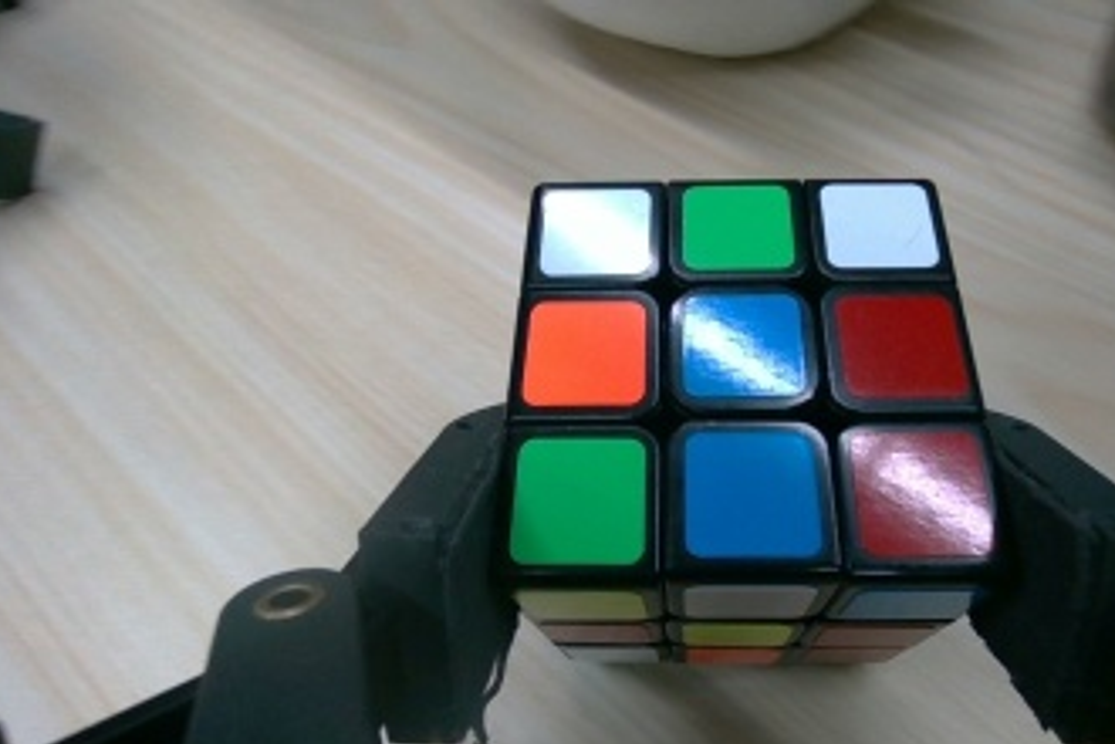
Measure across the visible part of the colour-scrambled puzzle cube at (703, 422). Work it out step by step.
Physical span ~ 4.8 cm
Edges: (508, 422), (978, 422)
Span in the image = 978 - 508 = 470 px
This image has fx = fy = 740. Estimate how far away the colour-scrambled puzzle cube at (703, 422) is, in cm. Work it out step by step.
Distance = focal length * physical span / span in the image = 740 * 4.8 / 470 = 7.6 cm
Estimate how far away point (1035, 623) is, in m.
0.069
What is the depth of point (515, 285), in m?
0.175
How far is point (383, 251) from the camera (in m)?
0.183
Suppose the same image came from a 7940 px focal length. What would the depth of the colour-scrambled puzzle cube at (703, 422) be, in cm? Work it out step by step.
Distance = focal length * physical span / span in the image = 7940 * 4.8 / 470 = 81.1 cm
